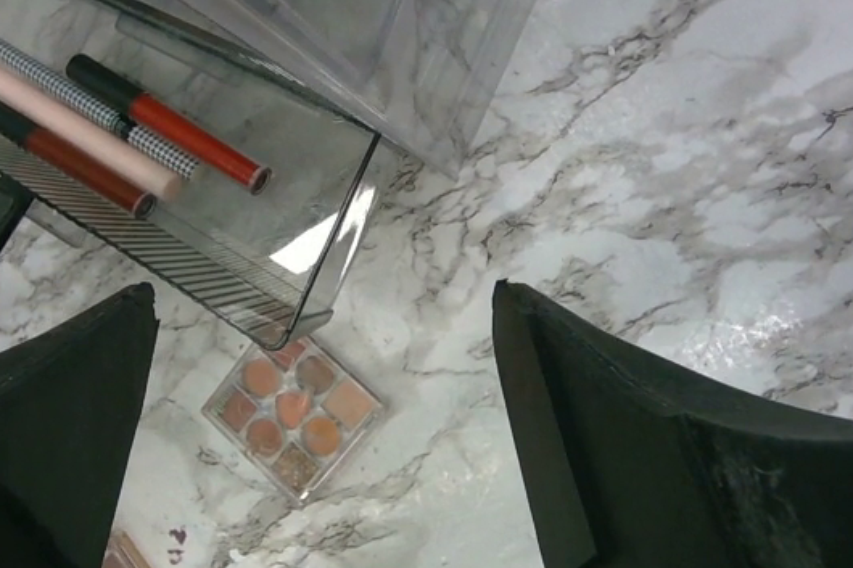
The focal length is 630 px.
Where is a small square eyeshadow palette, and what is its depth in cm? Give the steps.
Pixel: (290, 407)
Edges: (238, 361), (343, 456)
Apparent span = √((343 - 238)² + (456 - 361)²) = 142 px
Real span ≈ 6.9 cm
Depth = focal length · real span / apparent span = 630 · 6.9 / 142 = 30.6 cm
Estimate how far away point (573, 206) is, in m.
0.28
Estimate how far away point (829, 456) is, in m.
0.05
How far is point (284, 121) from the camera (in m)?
0.32
